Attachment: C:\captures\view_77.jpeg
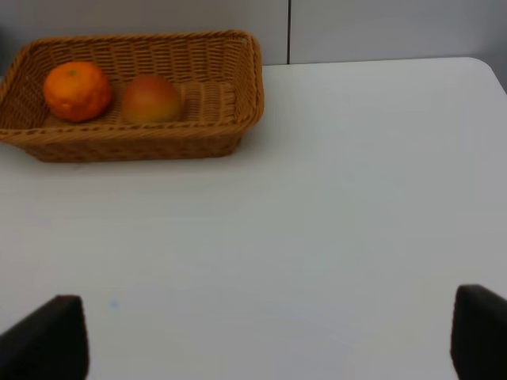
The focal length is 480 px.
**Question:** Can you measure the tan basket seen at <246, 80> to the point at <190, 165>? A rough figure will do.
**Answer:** 0.12 m

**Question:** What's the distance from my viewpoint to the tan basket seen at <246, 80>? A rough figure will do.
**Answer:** 0.55 m

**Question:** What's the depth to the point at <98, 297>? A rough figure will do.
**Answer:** 0.41 m

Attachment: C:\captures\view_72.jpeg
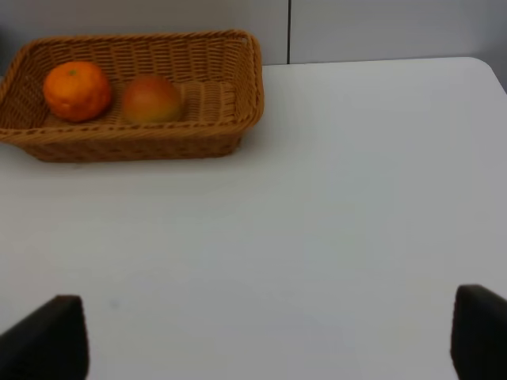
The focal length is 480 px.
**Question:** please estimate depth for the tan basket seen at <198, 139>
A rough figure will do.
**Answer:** 0.48 m

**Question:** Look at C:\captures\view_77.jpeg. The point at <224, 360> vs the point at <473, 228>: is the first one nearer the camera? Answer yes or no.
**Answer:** yes

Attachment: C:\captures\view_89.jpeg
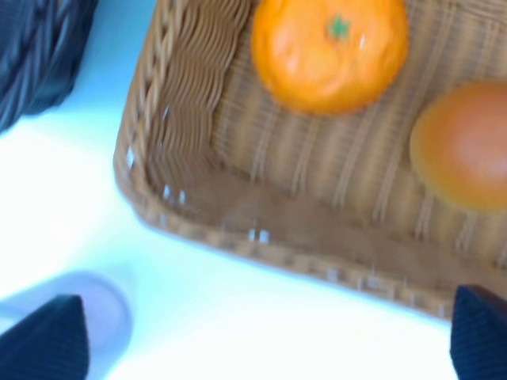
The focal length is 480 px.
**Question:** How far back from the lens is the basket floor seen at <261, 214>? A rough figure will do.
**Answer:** 0.25 m

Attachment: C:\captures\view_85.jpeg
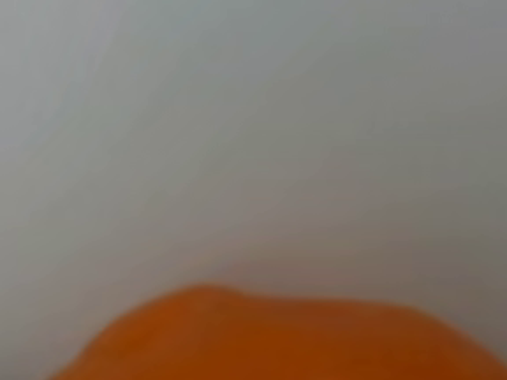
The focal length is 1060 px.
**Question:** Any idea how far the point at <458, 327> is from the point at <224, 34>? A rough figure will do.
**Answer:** 0.05 m

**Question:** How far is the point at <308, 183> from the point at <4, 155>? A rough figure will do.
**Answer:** 0.04 m

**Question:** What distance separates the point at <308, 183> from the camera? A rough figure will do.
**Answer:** 0.13 m

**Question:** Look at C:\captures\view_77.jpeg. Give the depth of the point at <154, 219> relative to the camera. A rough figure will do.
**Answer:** 0.47 m

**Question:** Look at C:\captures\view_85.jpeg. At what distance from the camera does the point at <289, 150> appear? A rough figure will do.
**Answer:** 0.13 m

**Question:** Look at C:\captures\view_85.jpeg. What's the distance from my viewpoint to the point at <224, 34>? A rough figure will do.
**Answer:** 0.12 m

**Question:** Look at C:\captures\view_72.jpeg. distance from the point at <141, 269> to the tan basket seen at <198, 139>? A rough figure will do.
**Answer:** 0.14 m

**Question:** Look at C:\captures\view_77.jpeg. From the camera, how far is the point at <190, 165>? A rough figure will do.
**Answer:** 0.52 m

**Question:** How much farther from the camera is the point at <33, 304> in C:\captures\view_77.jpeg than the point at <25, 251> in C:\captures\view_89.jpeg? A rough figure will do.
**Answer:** 0.13 m

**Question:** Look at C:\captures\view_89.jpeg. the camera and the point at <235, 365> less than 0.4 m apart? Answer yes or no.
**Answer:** yes

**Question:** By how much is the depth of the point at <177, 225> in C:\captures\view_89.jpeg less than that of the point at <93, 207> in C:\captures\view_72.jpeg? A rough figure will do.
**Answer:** 0.26 m

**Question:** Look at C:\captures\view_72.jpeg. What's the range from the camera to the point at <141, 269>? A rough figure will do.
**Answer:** 0.43 m

